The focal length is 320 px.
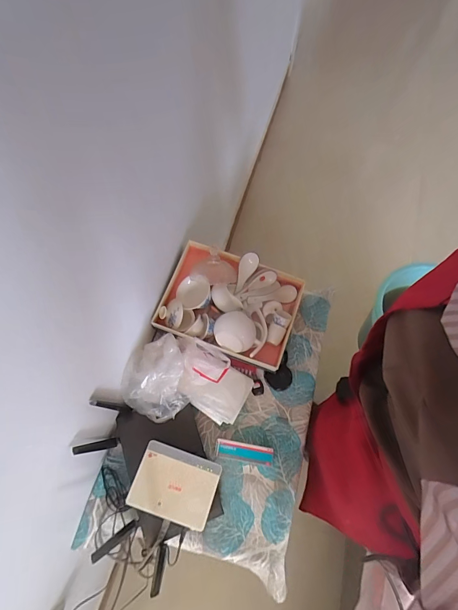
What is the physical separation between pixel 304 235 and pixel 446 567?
2.117m

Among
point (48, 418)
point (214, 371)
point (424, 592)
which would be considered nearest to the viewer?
point (424, 592)

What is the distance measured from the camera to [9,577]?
4.334 feet

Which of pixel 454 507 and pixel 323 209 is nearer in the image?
pixel 454 507

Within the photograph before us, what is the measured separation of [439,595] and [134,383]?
0.523 m

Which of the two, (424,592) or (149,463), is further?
(149,463)

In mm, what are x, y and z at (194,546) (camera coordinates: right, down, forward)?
(-63, 441, 587)

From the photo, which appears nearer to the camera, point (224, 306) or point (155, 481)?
point (155, 481)

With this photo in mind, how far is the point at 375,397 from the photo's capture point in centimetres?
32.9

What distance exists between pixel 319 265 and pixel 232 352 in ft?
5.431

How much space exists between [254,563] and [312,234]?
1917 mm

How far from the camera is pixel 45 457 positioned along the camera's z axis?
123.8cm

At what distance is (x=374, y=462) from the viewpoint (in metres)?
0.375

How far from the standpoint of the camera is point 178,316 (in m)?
0.667

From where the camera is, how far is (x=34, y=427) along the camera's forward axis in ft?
3.910

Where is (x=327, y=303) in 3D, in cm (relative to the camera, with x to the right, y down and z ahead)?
(23.7, -0.4, 77.5)

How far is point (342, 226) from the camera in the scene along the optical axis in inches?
92.05

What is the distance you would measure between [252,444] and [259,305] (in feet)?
0.943

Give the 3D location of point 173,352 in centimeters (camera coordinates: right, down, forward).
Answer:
(-10.4, 8.9, 59.8)

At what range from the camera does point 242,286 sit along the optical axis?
2.334 feet

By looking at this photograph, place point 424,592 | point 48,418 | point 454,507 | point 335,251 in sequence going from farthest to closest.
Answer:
point 335,251
point 48,418
point 424,592
point 454,507

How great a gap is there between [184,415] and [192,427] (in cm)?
2.8

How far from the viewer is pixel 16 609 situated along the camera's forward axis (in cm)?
137.8
